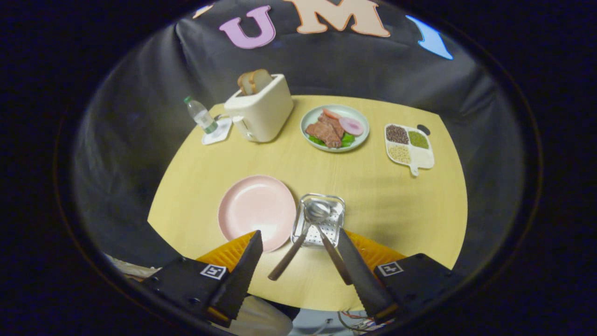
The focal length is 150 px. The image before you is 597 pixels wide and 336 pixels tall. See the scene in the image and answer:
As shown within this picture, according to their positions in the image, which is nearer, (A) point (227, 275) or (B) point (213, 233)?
(A) point (227, 275)

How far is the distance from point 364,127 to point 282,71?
1.571 feet

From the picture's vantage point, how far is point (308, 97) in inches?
21.50

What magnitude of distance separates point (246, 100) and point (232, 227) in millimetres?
375

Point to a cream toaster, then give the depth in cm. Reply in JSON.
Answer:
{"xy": [261, 111], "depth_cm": 35.6}

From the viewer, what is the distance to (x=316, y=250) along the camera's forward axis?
290mm

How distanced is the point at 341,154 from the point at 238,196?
303 mm

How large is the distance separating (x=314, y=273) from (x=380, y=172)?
1.041 feet

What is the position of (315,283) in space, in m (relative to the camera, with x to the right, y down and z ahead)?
(0.032, 0.281, 0.252)

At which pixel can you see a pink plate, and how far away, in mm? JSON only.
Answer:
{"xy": [254, 210], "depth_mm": 359}

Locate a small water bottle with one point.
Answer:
(201, 115)

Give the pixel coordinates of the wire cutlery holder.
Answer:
(321, 220)

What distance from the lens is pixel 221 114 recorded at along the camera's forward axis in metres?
0.613

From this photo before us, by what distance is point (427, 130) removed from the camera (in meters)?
0.373

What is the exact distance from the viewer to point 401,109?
44.2 centimetres

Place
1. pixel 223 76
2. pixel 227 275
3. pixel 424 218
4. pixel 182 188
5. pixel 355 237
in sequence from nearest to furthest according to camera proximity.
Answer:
pixel 227 275 < pixel 355 237 < pixel 424 218 < pixel 182 188 < pixel 223 76

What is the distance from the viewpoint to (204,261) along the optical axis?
72 mm

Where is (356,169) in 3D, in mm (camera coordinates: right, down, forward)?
(138, -12, 367)

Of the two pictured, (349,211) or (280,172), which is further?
(280,172)

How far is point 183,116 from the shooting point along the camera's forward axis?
0.666m

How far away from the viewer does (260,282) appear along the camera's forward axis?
10.69 inches
